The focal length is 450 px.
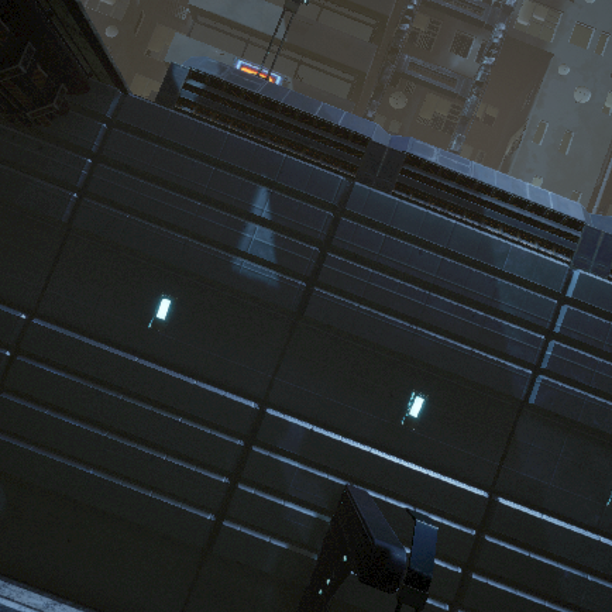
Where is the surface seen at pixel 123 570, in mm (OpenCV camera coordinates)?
(-4358, 6318, 10193)

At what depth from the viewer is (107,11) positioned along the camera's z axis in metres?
23.8

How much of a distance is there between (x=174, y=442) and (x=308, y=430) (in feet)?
10.5

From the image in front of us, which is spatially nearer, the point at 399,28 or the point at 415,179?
the point at 415,179

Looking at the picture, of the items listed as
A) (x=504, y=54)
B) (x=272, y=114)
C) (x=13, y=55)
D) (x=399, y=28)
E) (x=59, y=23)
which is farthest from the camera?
(x=504, y=54)

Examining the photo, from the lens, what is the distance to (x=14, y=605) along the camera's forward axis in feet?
30.5

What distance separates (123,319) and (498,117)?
93.8ft

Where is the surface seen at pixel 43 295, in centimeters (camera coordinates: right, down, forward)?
(-652, -23, 1110)

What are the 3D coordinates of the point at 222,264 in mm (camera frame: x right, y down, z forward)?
(-2050, -969, 11046)

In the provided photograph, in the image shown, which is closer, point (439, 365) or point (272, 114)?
point (439, 365)

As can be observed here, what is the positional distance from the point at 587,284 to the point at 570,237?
1503mm

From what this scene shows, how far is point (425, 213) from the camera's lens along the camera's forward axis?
451 inches

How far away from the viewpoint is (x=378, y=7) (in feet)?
74.6

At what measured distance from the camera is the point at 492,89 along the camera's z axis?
30315 millimetres

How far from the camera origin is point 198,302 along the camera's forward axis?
11108 mm

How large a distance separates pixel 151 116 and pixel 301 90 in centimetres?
1237

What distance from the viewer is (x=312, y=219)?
11.3 m

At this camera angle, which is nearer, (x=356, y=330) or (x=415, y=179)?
(x=356, y=330)

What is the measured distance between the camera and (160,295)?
1109cm

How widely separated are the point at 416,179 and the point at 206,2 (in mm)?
16704

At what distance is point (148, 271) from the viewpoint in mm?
11146

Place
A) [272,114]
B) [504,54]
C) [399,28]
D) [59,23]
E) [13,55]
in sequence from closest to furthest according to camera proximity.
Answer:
[13,55]
[59,23]
[272,114]
[399,28]
[504,54]

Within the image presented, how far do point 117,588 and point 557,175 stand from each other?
27261mm
